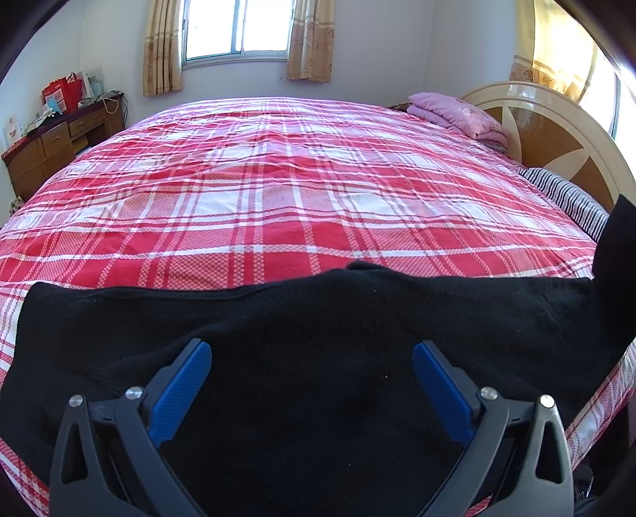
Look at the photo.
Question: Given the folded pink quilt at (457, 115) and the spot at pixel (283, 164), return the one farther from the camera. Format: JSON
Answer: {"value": "folded pink quilt at (457, 115)"}

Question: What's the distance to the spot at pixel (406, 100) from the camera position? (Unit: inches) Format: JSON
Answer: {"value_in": 70.2}

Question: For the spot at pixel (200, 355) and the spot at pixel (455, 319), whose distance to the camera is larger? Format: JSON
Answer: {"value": "spot at pixel (455, 319)"}

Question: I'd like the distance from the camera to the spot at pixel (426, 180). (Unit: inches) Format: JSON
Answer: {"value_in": 13.1}

